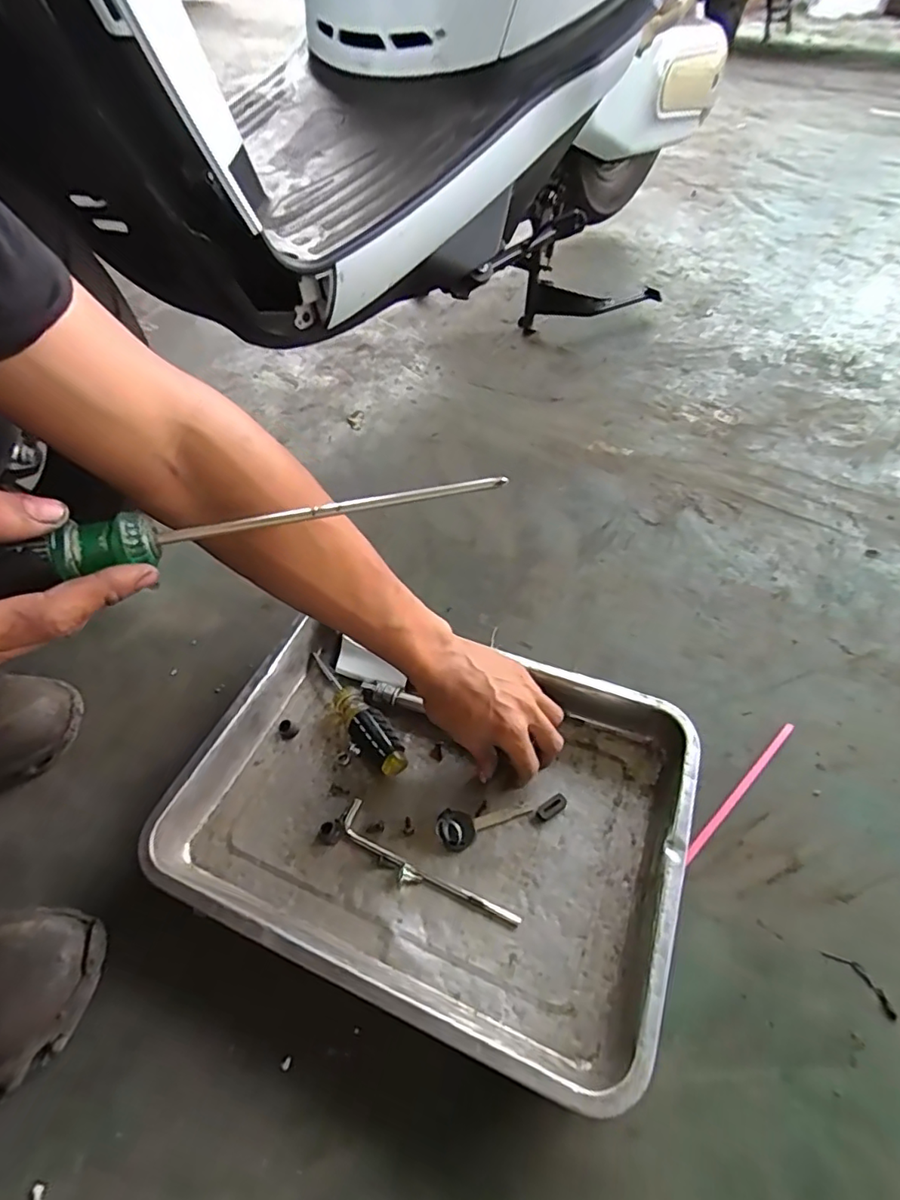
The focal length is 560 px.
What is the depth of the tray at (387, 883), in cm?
46.8
